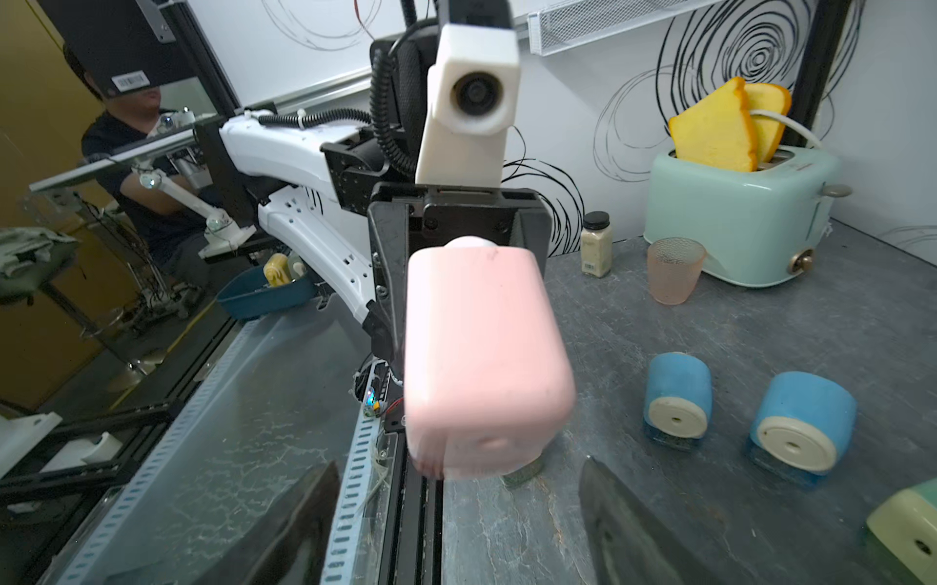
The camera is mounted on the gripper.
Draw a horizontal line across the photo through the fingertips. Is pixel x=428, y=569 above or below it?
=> below
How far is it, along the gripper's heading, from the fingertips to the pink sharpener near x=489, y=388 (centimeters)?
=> 0.9 cm
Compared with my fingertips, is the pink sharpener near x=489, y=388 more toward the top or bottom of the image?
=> top
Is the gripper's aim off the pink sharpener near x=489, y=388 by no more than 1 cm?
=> nope
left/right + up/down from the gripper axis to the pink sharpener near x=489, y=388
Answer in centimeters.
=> right 0.8 cm and up 2.3 cm
